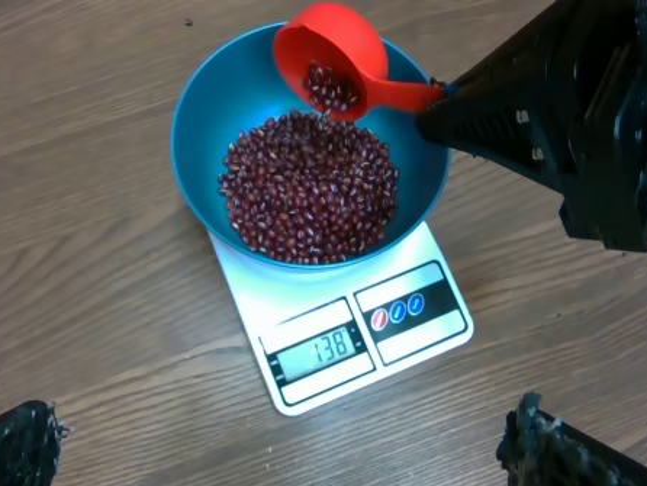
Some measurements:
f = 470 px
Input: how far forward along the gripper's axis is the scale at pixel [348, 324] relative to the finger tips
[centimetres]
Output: roughly 20.8 cm
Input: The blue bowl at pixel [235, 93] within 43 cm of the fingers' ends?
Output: yes
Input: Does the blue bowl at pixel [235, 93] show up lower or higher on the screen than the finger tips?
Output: higher
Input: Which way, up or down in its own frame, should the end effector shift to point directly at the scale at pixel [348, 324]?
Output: down
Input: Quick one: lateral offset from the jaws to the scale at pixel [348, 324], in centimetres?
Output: 4.3 cm right
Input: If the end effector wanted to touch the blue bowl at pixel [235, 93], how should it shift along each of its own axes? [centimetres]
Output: 3.6 cm left, 3.4 cm up, 27.1 cm forward
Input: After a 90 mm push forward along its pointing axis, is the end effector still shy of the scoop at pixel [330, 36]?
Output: yes
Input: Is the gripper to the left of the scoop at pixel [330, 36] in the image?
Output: yes
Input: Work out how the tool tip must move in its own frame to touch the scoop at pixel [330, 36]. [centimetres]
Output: 2.1 cm right, 7.0 cm up, 18.2 cm forward
